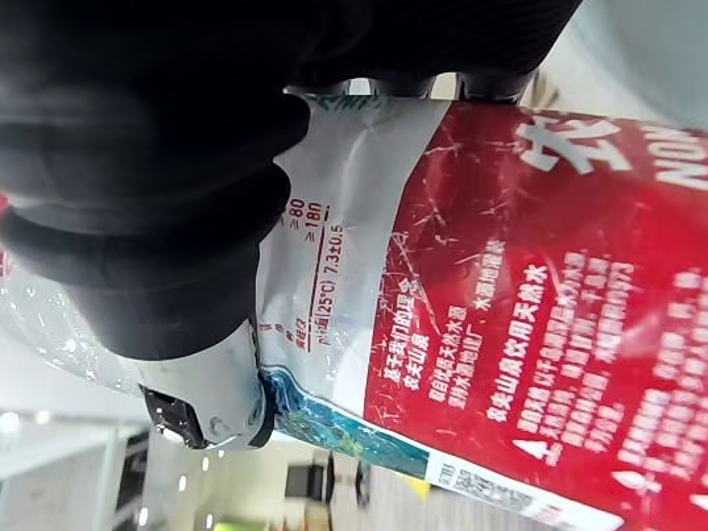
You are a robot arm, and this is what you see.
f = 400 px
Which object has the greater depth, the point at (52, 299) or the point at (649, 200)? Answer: The point at (52, 299), it's more distant.
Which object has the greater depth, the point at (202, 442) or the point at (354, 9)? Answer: The point at (202, 442), it's more distant.
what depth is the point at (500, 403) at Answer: Somewhere near 3.0 in.
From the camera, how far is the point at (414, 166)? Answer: Roughly 2.9 in.
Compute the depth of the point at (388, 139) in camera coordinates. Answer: It's 2.9 in away.
